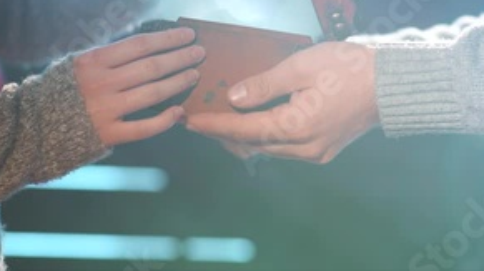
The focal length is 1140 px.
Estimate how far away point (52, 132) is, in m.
0.996
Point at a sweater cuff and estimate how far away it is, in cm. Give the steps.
Position in the image: (62, 123)
Edge pixels: (54, 64), (70, 170)
Size in the image = sqrt((70 - 54)^2 + (170 - 64)^2) = 107 px
Physical size ≈ 9.5 cm
Distance from the camera = focal length * physical size / size in the image = 1140 * 9.5 / 107 = 101.2 cm
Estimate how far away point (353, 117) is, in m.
1.078
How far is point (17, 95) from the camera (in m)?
1.001
